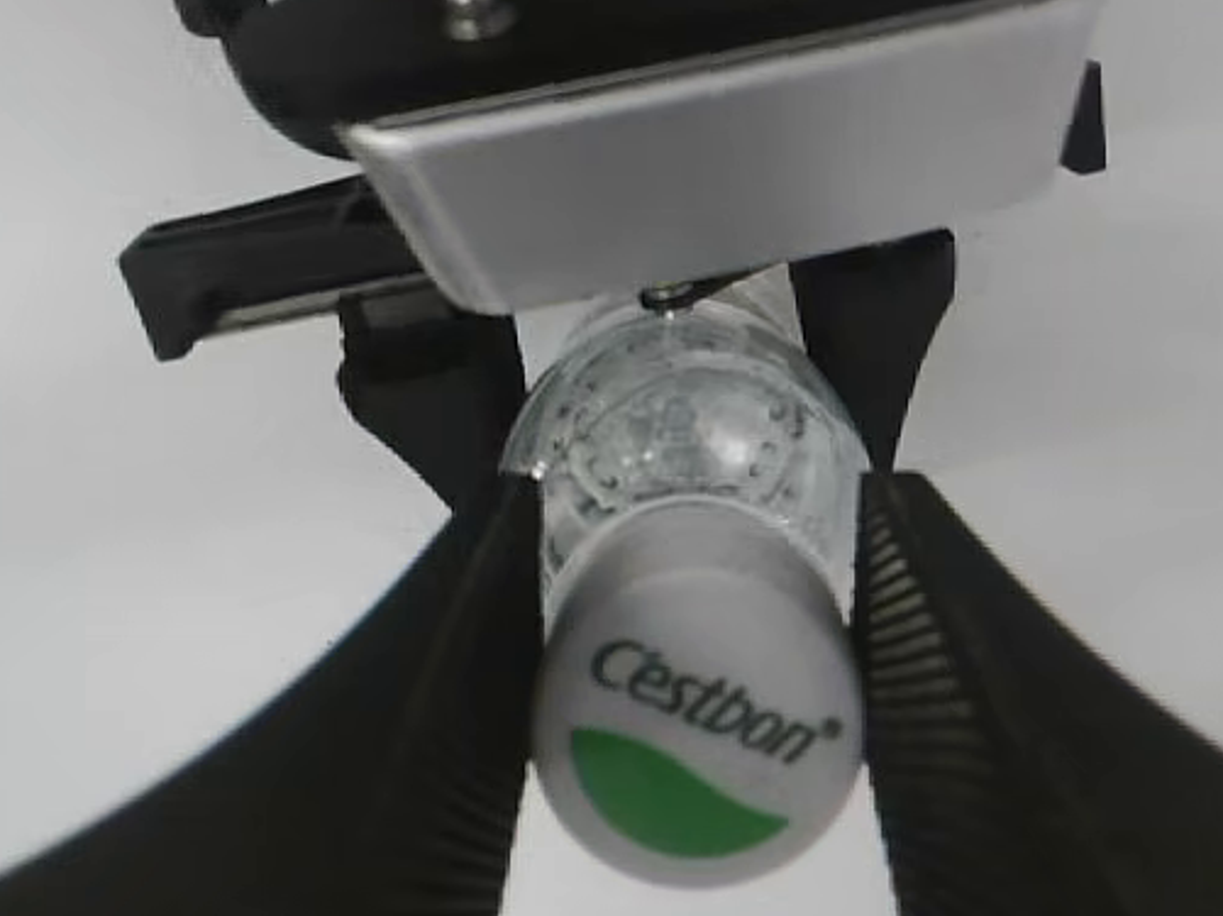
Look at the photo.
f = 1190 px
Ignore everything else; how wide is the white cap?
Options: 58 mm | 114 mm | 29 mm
29 mm
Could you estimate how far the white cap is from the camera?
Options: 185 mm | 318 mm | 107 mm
107 mm
